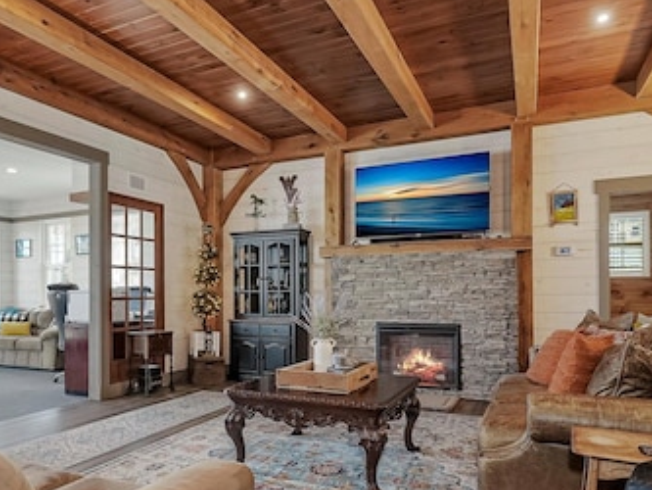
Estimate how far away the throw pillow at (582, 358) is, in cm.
253.1
